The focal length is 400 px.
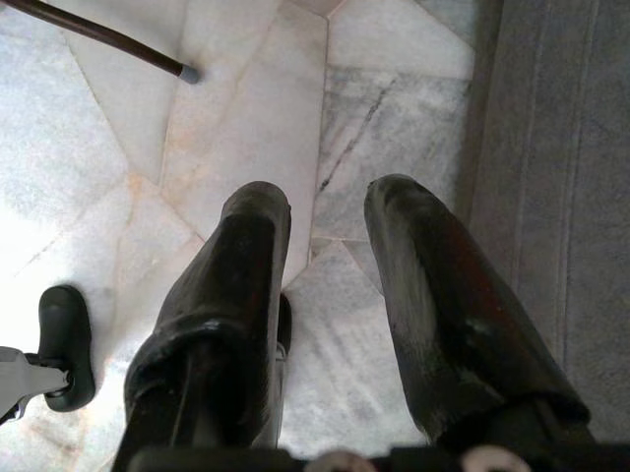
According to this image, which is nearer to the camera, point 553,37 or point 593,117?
point 593,117

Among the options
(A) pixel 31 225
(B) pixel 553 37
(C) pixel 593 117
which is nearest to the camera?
(C) pixel 593 117

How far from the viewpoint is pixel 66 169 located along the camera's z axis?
0.659 m

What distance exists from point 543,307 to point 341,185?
16.15 inches

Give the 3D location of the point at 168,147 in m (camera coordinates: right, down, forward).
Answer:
(-0.241, -0.141, 0.665)

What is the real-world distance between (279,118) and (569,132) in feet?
1.515

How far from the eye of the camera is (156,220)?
662mm

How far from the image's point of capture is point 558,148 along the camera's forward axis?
32.3cm

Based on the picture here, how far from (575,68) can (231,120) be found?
0.500m

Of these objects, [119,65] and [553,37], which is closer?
[553,37]

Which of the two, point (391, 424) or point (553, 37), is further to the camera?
point (391, 424)

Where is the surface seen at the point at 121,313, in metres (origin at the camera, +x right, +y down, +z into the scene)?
(-0.316, 0.134, 0.656)

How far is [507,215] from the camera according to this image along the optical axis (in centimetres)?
36.9

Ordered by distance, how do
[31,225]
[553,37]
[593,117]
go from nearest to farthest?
[593,117] → [553,37] → [31,225]

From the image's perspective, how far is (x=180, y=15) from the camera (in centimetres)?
67.1

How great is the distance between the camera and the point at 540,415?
0.076 m

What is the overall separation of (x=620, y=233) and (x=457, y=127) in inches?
17.85

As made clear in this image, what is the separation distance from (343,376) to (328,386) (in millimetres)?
31

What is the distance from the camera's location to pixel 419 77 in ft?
2.282

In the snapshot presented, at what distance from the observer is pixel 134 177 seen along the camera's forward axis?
2.172 ft

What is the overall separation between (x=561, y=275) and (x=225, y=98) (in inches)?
22.09

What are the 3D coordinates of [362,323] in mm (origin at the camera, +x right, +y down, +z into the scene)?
(83, 155, 677)

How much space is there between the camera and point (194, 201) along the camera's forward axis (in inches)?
26.20
